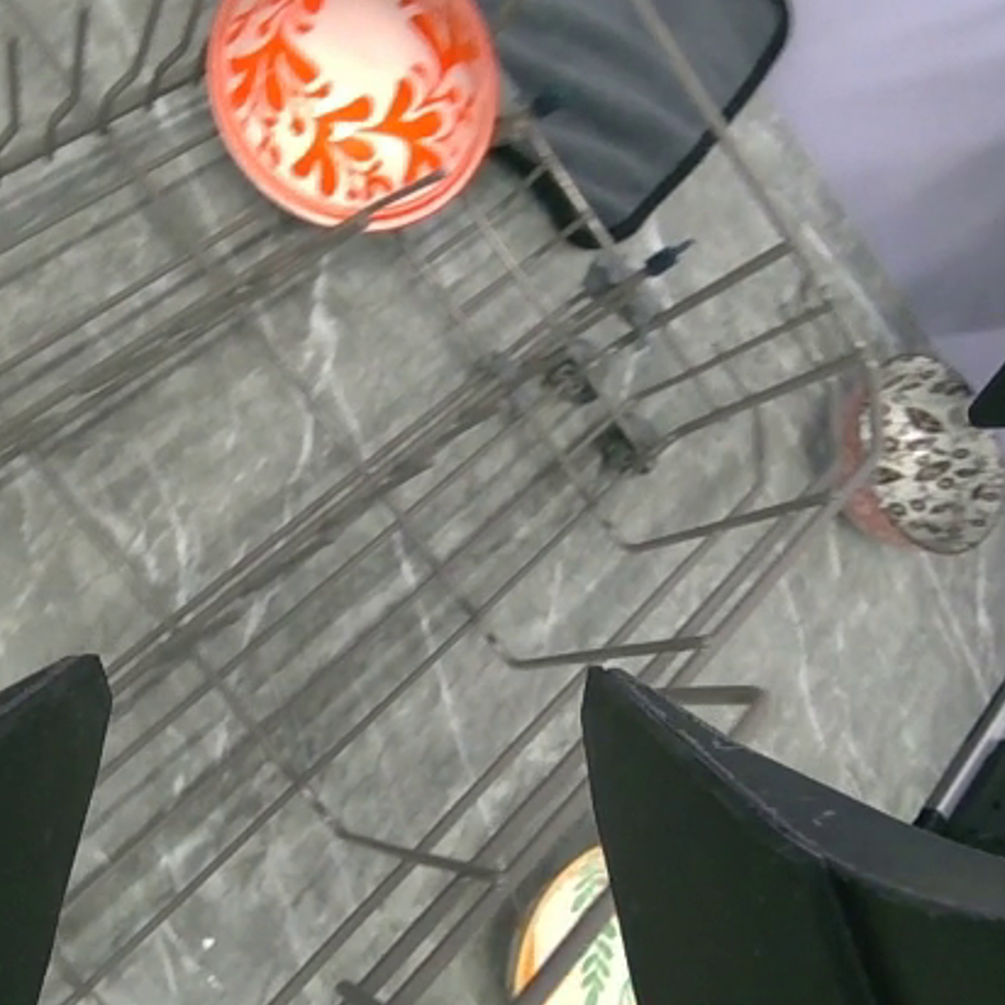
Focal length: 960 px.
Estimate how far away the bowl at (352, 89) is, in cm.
38.7
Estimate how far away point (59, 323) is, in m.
0.411
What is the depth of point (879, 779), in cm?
55.6
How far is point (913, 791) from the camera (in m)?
0.566
